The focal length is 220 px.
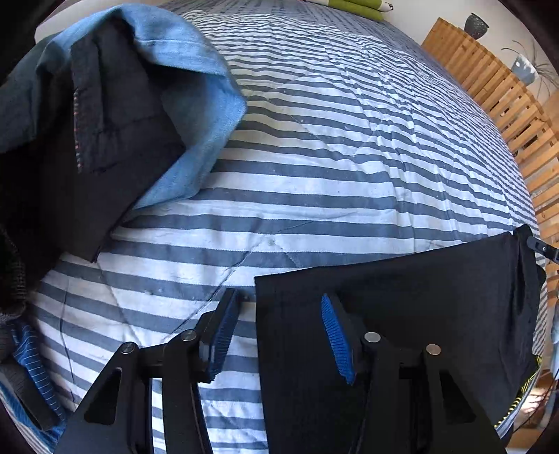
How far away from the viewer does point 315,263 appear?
136 millimetres

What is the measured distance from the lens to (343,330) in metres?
0.08

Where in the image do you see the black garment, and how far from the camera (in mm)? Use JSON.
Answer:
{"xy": [419, 314], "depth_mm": 128}

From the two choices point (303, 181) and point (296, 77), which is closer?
point (303, 181)

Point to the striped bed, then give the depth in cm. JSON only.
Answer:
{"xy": [349, 157], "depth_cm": 17.0}

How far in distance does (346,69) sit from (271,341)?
1.126 ft

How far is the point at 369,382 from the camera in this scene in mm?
53

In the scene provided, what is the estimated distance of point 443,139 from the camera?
22.3 centimetres

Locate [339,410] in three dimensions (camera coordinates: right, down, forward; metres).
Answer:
(0.038, 0.111, 0.100)

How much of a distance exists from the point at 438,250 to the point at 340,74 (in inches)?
9.81

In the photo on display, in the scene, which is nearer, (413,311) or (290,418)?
(290,418)

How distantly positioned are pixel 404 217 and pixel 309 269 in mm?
99

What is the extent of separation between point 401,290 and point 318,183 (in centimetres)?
10.1

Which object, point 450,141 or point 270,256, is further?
point 450,141

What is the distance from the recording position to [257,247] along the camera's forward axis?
134 millimetres

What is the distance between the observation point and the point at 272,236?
13.8cm

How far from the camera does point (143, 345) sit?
0.10 meters

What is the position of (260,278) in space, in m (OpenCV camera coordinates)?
(-0.012, 0.025, 0.128)

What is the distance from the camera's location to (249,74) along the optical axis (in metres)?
0.19
